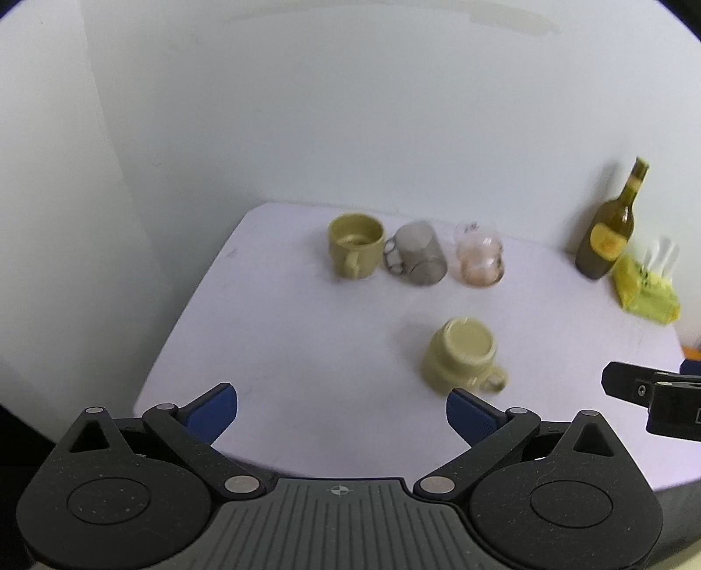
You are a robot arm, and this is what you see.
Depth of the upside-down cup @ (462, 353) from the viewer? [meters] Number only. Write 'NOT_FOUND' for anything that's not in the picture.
0.350
